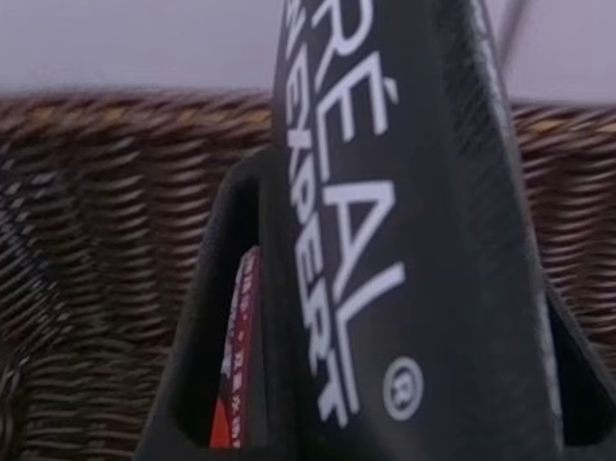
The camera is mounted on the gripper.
**Question:** Point column 489, row 331 is how far from the camera?
**Answer:** Approx. 0.058 m

**Question:** How far apart are point column 403, row 137 and point column 423, row 245 in real space, point to point?
**Answer:** Approx. 0.008 m

**Question:** Distance of point column 403, row 137 from camera < 0.091 m?
**Answer:** Yes

**Question:** Is point column 74, row 217 farther from the camera than point column 423, row 245, or is it the other way around?
**Answer:** Point column 74, row 217

